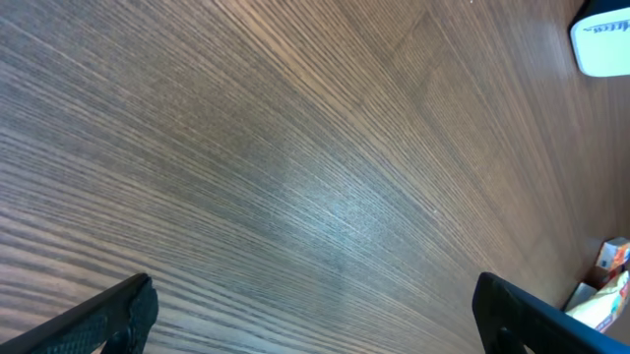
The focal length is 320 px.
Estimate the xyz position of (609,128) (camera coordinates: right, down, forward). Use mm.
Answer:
(416, -70, 447)

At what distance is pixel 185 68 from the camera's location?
0.147m

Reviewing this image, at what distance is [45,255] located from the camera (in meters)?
0.140

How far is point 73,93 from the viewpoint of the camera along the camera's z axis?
0.422 ft

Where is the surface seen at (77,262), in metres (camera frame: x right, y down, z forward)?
(-0.111, 0.039, 0.147)

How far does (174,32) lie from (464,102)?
0.720 ft

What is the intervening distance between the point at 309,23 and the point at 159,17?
0.075 m

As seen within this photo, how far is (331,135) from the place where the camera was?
20.1 cm

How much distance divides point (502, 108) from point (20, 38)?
1.088 ft

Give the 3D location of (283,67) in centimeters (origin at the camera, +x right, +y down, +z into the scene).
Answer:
(-1.7, -6.0, 17.2)

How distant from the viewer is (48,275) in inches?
5.62

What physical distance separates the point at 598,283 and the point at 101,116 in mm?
808

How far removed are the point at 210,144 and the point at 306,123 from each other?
5.7 centimetres

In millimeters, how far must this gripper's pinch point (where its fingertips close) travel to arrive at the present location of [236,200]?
98

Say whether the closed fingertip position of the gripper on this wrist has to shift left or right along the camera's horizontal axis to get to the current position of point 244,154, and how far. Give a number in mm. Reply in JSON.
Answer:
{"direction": "left", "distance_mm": 38}

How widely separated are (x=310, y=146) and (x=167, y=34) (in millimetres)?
94

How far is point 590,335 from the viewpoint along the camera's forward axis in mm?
60

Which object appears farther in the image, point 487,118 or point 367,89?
point 487,118

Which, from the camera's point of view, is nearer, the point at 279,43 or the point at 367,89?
the point at 279,43

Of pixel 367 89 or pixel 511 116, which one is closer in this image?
pixel 367 89

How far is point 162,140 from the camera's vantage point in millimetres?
151

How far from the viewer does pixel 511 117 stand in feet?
0.997

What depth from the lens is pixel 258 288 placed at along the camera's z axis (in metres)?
0.206

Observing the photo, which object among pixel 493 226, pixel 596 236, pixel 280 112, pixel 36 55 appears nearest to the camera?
pixel 36 55

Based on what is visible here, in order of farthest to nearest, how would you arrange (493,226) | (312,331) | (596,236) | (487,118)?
(596,236) > (493,226) > (487,118) > (312,331)

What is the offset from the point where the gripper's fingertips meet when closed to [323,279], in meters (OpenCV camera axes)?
(0.007, 0.041, 0.139)

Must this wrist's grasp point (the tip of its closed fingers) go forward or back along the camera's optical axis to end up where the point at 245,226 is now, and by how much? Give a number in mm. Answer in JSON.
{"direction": "forward", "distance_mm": 93}
